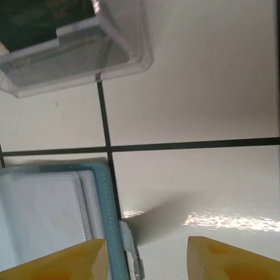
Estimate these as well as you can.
* **the card holder at (24, 217) lateral position vs fingertips:** 8.9 centimetres to the left
* **the card holder at (24, 217) approach depth from the gripper tips:** 9.0 centimetres
